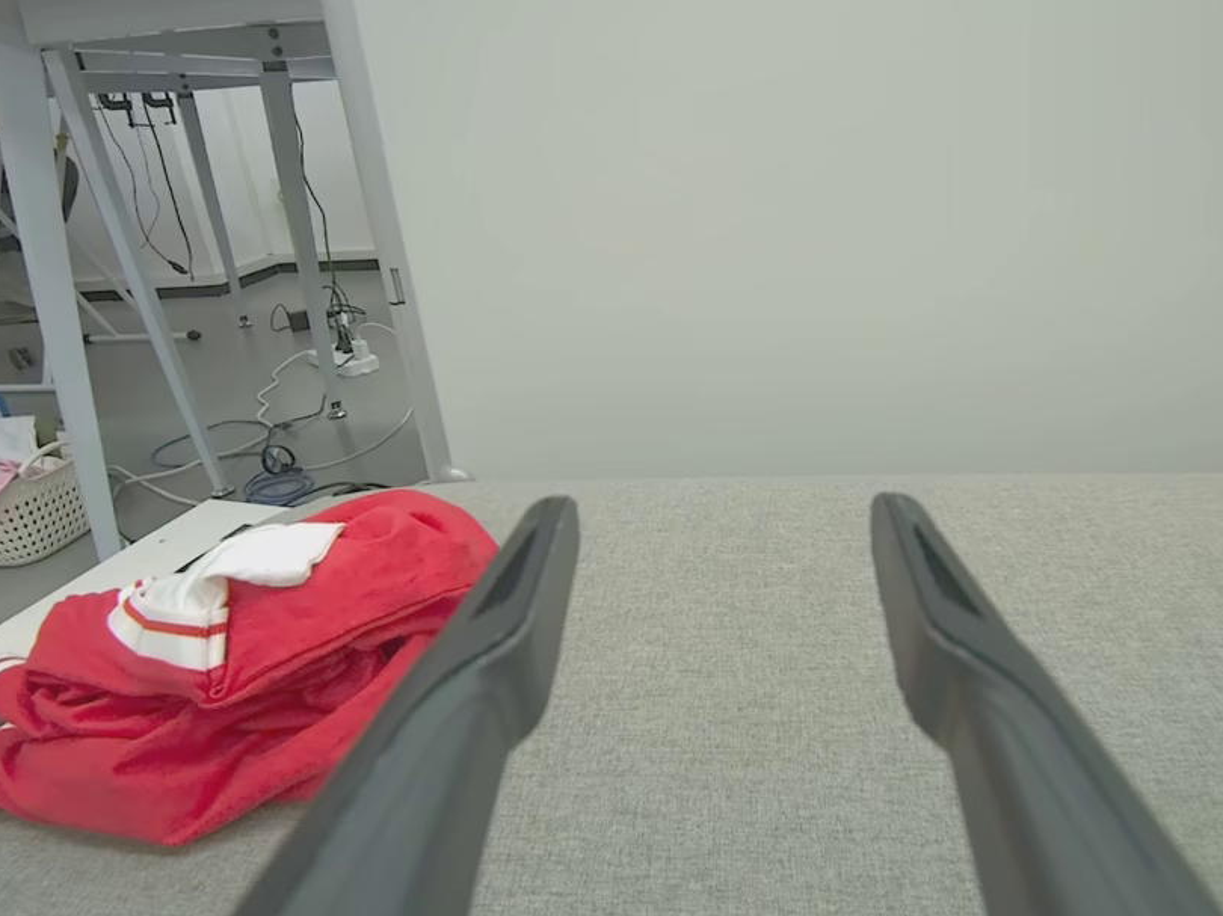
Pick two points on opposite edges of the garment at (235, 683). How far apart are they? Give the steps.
Real size ≈ 9.0 cm
Edges: (191, 560), (279, 802)
Size in pixels = √((279 − 191)² + (802 − 560)²) = 258 px
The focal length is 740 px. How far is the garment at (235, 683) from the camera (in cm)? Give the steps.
Distance = focal length × real size ÷ size in pixels = 740 × 9.0 ÷ 258 = 25.8 cm
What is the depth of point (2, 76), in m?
0.78
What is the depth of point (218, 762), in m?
0.26
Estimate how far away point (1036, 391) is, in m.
0.69
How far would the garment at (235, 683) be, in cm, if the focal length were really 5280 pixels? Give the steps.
Distance = focal length × real size ÷ size in pixels = 5280 × 9.0 ÷ 258 = 184.2 cm
